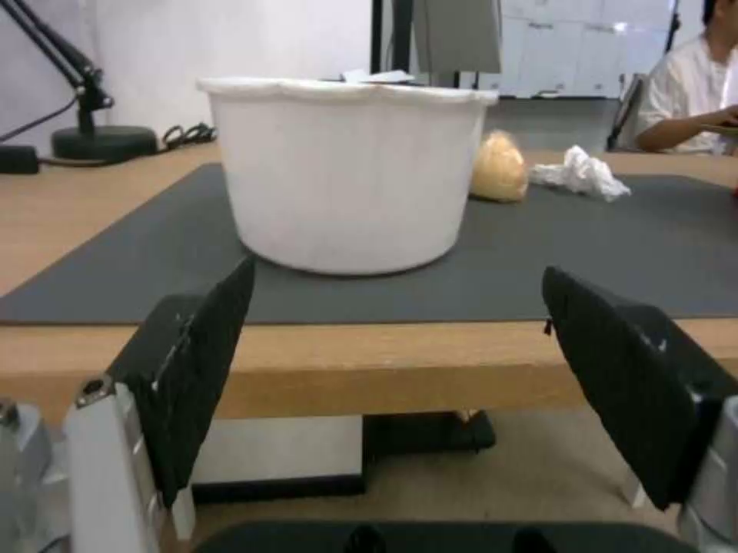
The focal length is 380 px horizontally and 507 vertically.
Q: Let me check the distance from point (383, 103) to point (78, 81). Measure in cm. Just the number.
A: 59.5
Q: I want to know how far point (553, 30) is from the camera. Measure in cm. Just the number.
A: 270.2
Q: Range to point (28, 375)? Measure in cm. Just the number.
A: 18.0
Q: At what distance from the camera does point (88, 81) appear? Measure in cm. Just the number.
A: 57.0
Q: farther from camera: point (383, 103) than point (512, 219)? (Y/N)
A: N
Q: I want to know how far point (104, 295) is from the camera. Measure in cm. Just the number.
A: 23.1
